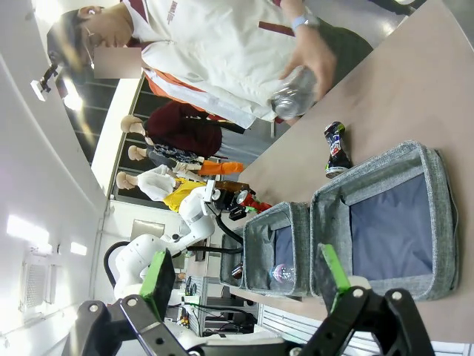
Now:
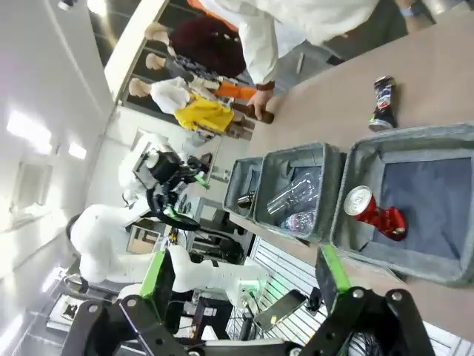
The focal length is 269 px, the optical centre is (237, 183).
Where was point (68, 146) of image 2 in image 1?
[68, 244]
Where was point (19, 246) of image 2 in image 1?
[33, 344]
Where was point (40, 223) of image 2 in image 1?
[52, 321]
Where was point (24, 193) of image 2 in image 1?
[31, 292]
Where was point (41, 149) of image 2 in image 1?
[42, 249]
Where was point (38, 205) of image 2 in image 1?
[47, 303]
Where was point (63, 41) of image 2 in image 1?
[46, 142]
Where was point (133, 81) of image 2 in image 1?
[119, 175]
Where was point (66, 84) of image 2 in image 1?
[56, 184]
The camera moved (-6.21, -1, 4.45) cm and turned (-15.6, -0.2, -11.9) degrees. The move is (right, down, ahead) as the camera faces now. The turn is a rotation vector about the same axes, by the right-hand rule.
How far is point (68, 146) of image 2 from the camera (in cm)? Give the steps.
In image 1: (68, 244)
Lens distortion: too large to triangulate
Estimated depth ≈ 333.5 cm
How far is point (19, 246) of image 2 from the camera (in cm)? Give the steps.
In image 1: (33, 344)
Lens distortion: too large to triangulate
Estimated depth ≈ 226.1 cm
